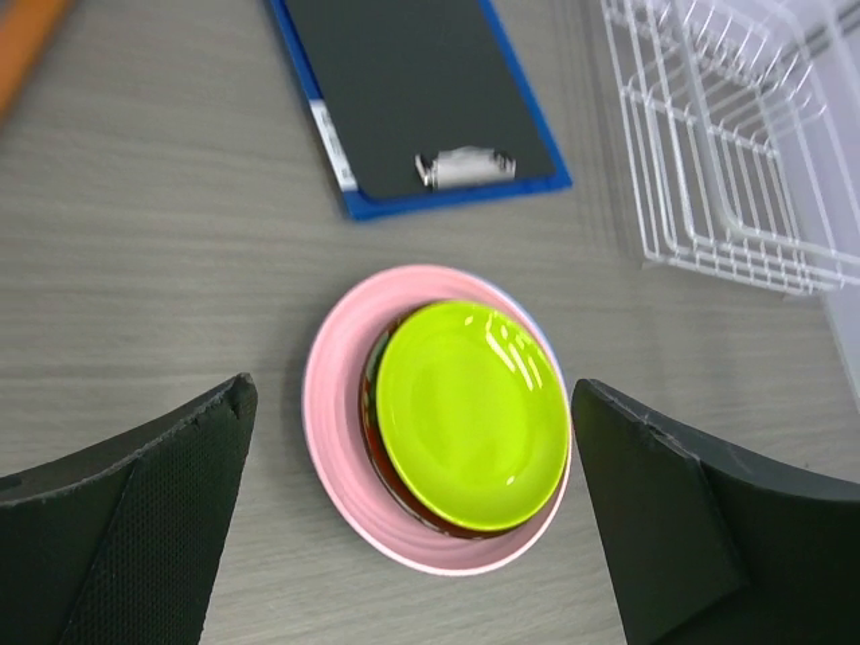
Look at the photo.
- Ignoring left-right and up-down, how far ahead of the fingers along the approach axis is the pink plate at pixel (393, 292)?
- Around 6.5 in to go.
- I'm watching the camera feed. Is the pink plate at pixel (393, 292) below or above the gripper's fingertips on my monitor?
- In the image, the pink plate at pixel (393, 292) is above the gripper's fingertips.
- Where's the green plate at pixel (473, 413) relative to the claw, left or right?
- Should be right.
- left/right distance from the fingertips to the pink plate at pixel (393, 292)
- Roughly 0.8 in left for the pink plate at pixel (393, 292).
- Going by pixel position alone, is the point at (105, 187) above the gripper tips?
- Yes.
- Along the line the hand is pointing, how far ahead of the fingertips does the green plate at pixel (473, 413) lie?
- Around 4.1 in forward.
